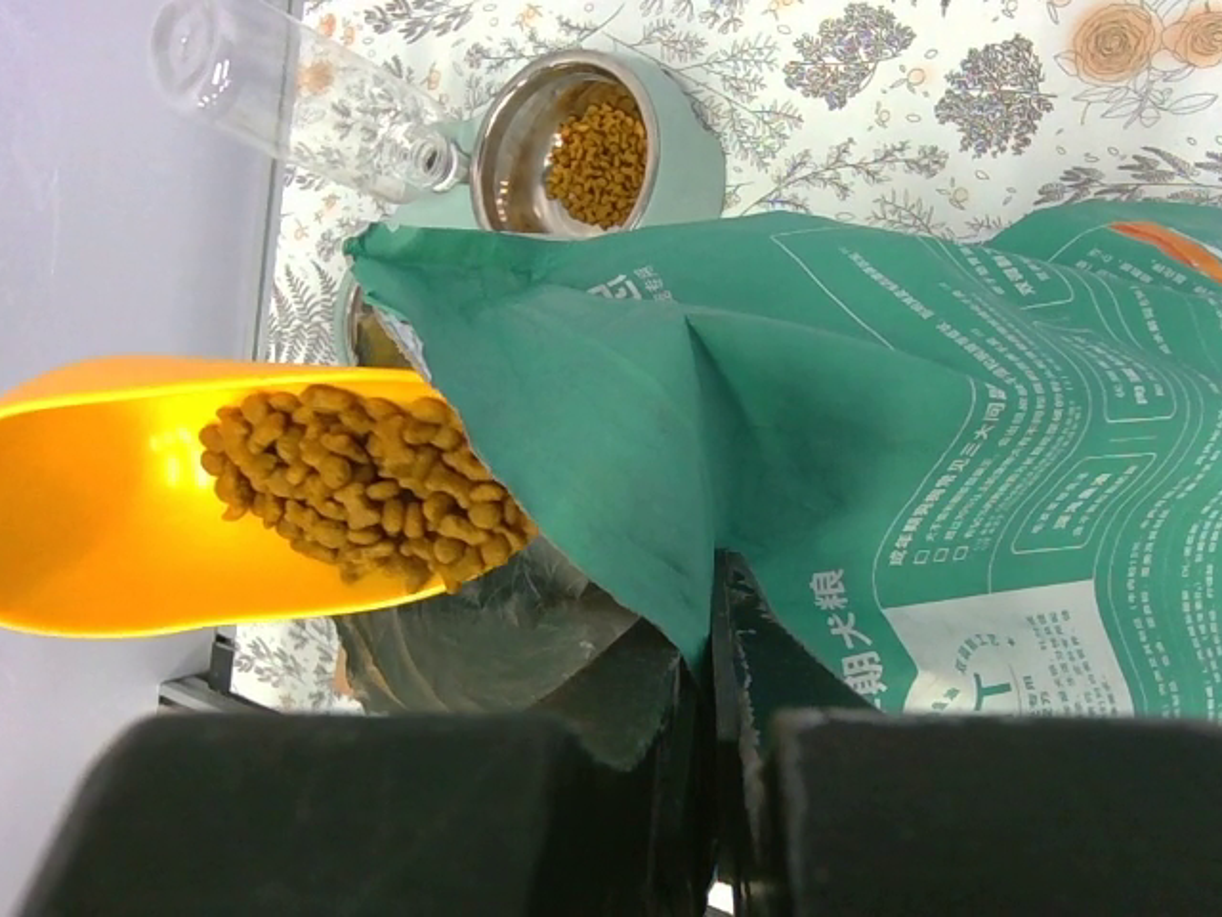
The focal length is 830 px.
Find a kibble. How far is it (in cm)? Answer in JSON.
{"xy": [354, 472], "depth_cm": 17.2}
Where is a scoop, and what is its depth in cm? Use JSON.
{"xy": [67, 535], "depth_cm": 17.3}
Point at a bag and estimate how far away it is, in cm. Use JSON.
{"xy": [1007, 438], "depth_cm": 16.1}
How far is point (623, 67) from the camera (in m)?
0.47
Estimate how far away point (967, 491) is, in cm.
16.2
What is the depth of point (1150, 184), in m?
0.41
